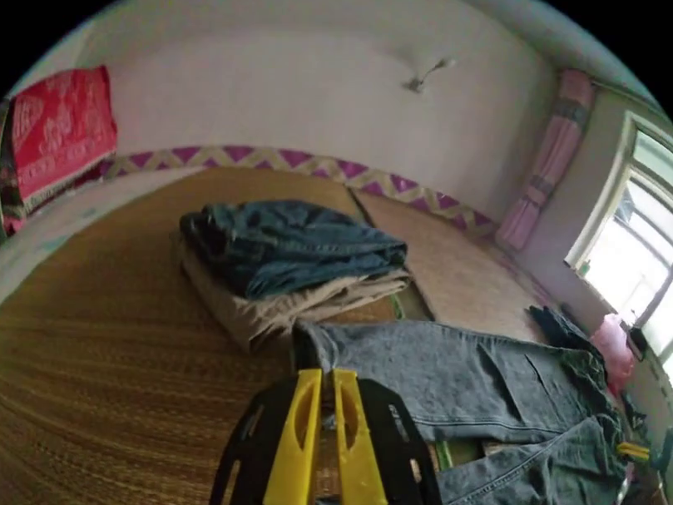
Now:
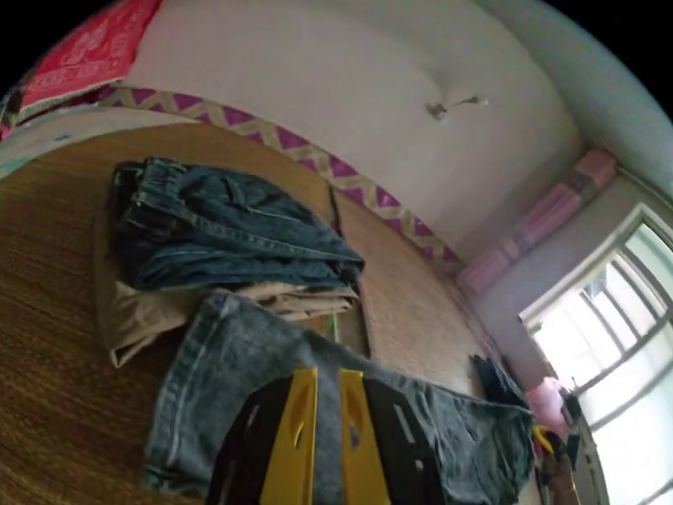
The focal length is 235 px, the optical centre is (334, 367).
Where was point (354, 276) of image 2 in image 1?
[402, 258]
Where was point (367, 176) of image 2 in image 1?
[378, 168]
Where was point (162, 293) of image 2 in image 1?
[268, 299]
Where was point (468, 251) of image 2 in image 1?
[497, 210]
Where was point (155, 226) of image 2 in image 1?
[250, 252]
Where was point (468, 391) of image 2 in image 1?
[532, 339]
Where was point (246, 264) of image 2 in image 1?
[320, 267]
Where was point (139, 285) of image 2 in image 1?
[249, 297]
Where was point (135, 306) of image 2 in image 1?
[254, 309]
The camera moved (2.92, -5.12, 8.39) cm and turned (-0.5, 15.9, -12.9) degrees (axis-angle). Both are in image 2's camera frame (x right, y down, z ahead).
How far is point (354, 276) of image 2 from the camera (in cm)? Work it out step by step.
Same point in image 1: (402, 258)
Lens distortion: too large to triangulate
Estimated depth ~ 46.8 cm
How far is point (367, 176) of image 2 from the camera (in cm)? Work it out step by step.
Same point in image 1: (378, 168)
Lens distortion: too large to triangulate
Estimated depth ~ 149.9 cm
